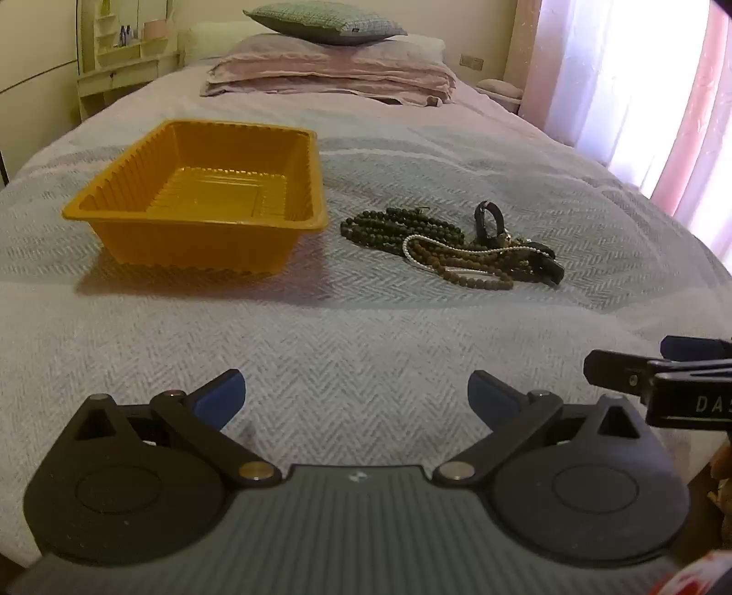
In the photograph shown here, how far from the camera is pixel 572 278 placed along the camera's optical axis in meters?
0.344

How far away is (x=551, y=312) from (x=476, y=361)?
103 millimetres

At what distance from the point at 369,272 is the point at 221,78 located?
0.832 meters

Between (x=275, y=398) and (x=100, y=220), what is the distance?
0.177 m

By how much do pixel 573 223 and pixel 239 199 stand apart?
441 mm

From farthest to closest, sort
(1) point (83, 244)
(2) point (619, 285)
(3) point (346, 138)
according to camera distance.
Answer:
(3) point (346, 138)
(2) point (619, 285)
(1) point (83, 244)

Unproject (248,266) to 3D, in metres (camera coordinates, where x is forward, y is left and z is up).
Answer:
(0.259, 0.086, 0.021)

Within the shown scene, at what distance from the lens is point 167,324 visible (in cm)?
19.7

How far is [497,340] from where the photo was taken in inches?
9.07

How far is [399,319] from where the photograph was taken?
0.245 m

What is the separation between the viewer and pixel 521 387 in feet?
0.653

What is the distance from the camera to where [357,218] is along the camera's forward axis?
354mm

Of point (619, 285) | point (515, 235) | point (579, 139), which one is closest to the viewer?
point (619, 285)

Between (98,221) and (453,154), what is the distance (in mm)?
576

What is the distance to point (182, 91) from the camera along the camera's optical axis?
80.3 cm

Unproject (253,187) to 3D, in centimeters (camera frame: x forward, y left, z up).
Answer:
(38.2, 12.5, 12.7)

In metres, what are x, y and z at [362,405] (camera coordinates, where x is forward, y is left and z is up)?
(0.185, -0.003, -0.063)

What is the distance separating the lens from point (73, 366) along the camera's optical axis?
0.151 metres

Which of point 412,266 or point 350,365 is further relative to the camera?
point 412,266

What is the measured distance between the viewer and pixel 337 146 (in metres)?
0.499

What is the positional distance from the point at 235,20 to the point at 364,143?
1.694 m

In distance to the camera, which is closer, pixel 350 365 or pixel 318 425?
pixel 318 425

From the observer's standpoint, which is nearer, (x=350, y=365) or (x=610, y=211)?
(x=350, y=365)
